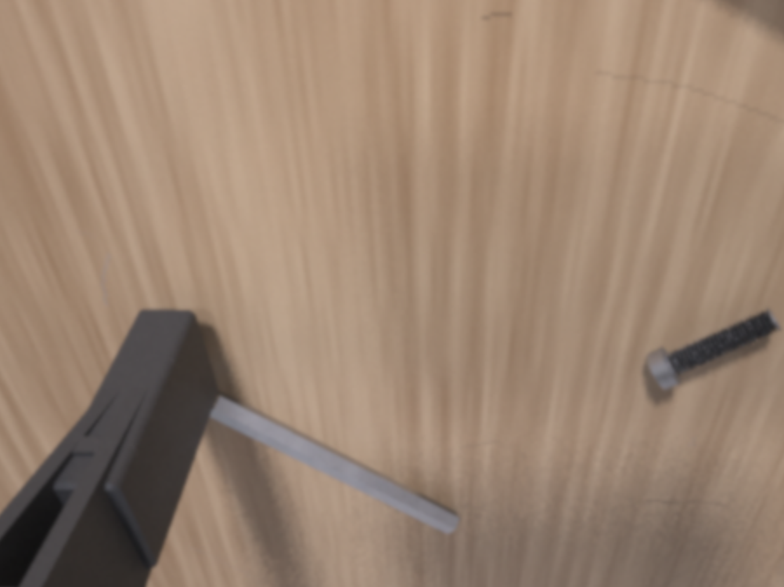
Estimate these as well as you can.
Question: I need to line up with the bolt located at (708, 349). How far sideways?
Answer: Estimate: 2.7 cm right.

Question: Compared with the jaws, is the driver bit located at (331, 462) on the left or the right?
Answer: Confirmed: left.

